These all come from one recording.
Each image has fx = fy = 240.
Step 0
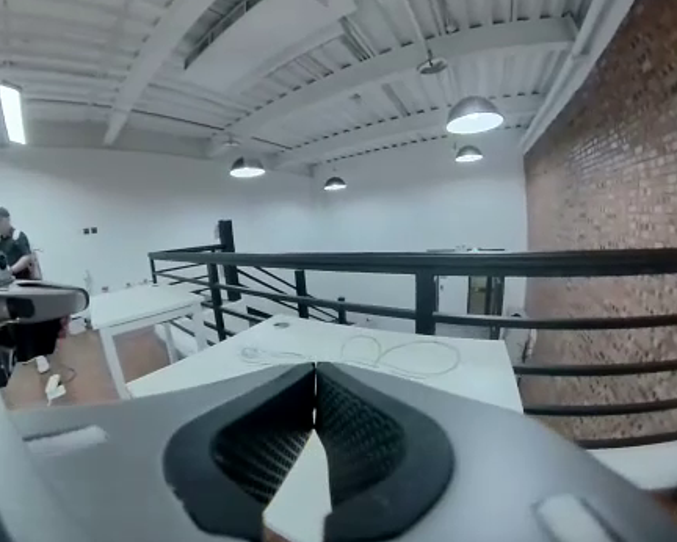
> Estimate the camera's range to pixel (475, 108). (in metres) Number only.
1.46
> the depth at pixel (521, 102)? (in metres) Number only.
2.56
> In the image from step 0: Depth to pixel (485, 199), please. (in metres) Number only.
4.22
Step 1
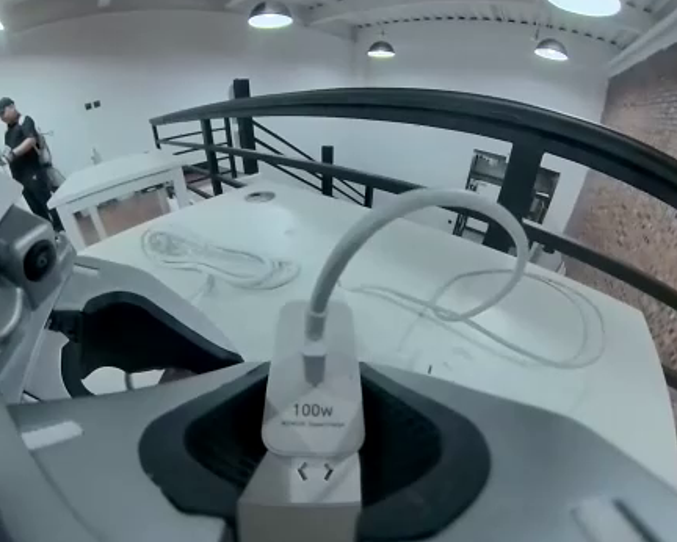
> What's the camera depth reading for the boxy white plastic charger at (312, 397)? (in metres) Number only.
0.09
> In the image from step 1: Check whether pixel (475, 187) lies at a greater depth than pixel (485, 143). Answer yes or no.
Yes
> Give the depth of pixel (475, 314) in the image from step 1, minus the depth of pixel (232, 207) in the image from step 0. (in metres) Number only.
-4.03
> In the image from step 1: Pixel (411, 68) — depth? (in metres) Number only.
3.52
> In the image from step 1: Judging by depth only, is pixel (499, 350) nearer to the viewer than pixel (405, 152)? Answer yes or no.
Yes
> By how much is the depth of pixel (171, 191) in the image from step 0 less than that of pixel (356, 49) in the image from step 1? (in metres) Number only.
0.58
